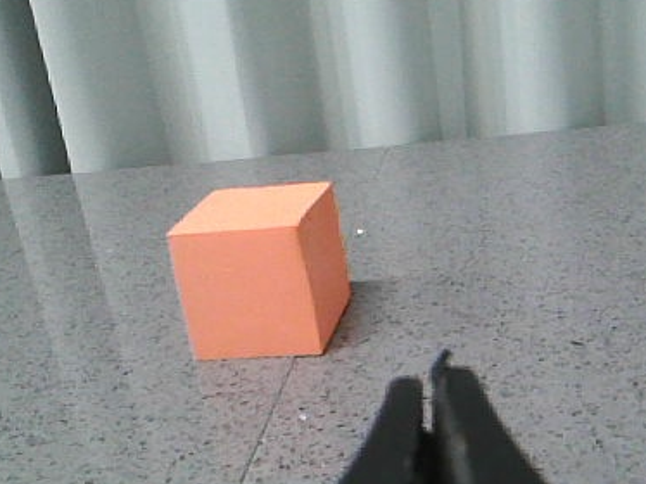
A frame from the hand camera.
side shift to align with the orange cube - Left: 73 millimeters.
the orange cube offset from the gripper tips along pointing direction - 238 millimeters.
